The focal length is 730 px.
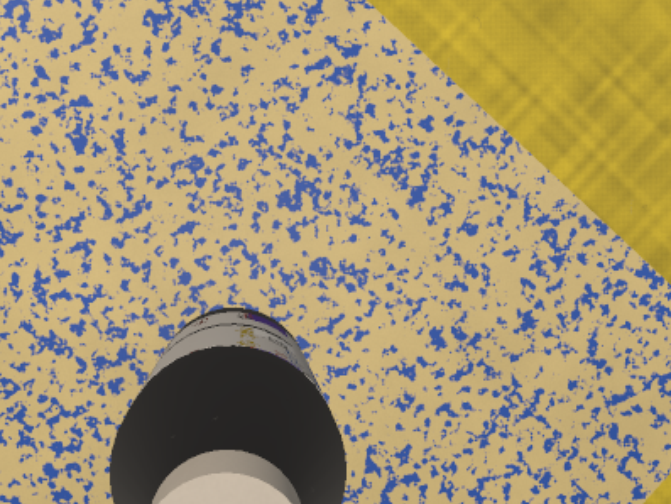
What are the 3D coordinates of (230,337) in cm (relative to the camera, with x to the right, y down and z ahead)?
(-2.8, 2.3, 19.4)

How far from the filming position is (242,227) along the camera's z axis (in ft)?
0.871

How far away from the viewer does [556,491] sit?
28.5 cm

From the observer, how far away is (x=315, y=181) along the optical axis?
0.880ft

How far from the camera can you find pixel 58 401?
0.850ft

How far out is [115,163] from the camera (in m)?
0.259

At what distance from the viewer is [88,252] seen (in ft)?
0.848

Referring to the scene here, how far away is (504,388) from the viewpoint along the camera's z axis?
28.0cm

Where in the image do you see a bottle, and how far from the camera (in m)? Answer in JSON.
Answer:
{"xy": [227, 496], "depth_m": 0.125}

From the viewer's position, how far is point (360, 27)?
0.881ft
